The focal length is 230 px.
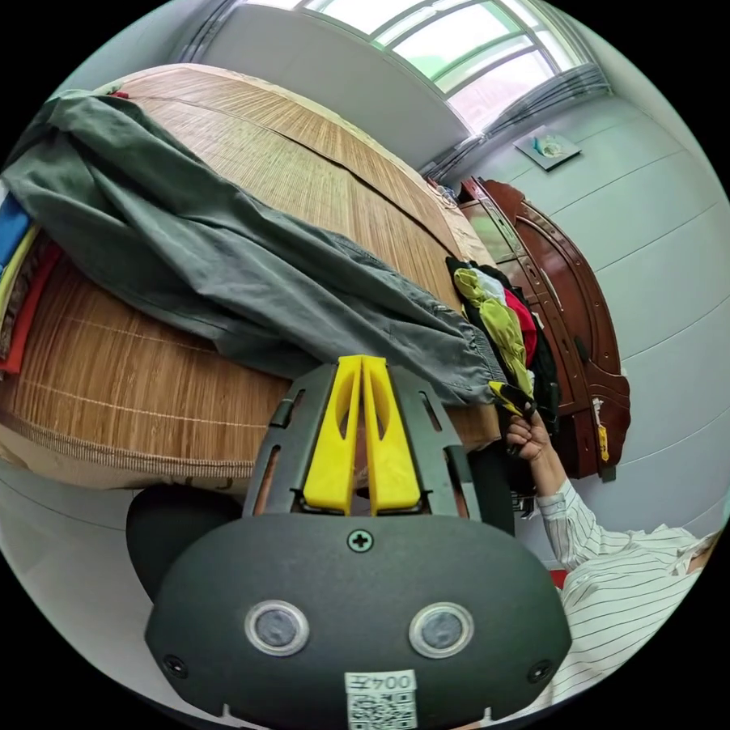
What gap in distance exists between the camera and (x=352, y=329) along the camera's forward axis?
1.014ft

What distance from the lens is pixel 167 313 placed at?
6.87 inches

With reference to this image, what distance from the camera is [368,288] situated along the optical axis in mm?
357

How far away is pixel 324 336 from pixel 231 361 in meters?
0.11

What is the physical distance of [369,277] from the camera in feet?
1.13

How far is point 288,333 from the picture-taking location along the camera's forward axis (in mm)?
229

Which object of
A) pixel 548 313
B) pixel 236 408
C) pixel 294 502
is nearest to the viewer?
pixel 294 502

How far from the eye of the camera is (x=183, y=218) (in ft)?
0.63

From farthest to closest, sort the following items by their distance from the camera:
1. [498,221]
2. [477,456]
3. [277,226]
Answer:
[498,221], [477,456], [277,226]

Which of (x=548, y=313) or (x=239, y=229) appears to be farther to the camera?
(x=548, y=313)

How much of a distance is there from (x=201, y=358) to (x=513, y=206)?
7.645 ft

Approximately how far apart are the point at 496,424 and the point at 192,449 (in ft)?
2.42

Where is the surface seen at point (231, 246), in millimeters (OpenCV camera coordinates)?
(-155, -138, 217)

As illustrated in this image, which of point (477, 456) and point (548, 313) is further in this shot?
point (548, 313)

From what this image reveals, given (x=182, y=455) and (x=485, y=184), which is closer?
(x=182, y=455)

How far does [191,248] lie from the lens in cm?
18.4

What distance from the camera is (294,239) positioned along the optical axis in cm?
28.4

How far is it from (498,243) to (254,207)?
5.681 feet

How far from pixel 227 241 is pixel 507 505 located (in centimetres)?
73.7

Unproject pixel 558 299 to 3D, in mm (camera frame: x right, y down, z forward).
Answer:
(1227, -405, 1095)

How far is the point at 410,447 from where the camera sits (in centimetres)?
7.7

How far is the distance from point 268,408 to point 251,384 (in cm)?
3.2

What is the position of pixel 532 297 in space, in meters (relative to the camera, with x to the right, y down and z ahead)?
(1.051, -0.417, 1.161)
